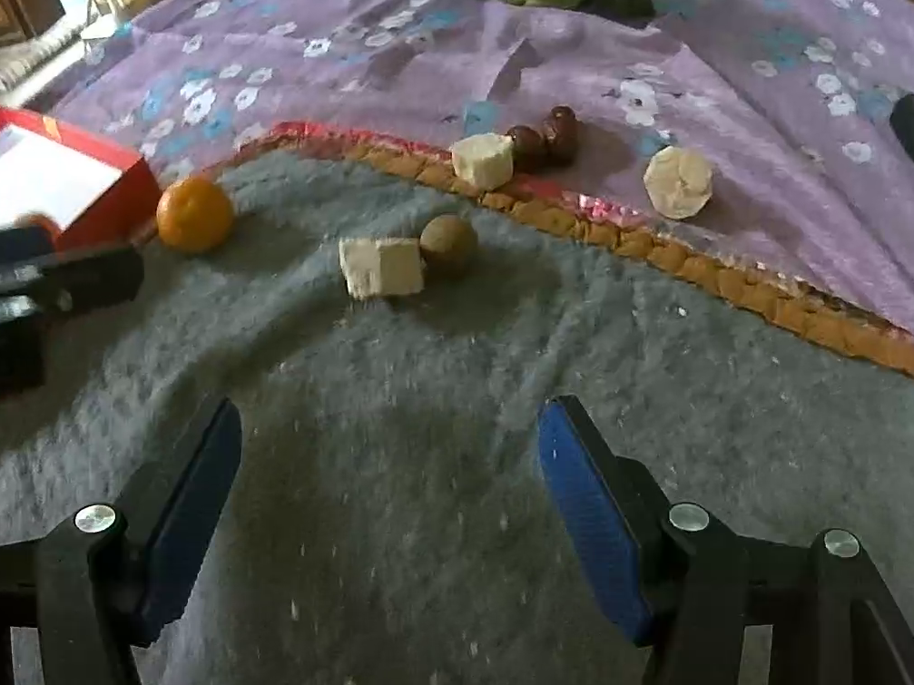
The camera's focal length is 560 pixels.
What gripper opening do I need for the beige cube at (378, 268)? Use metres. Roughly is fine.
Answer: 0.02
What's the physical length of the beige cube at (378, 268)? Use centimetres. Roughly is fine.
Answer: 3
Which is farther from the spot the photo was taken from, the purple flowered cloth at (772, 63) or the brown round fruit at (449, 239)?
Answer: purple flowered cloth
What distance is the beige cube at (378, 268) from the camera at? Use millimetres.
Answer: 187
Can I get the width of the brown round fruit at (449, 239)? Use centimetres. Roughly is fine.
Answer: 2
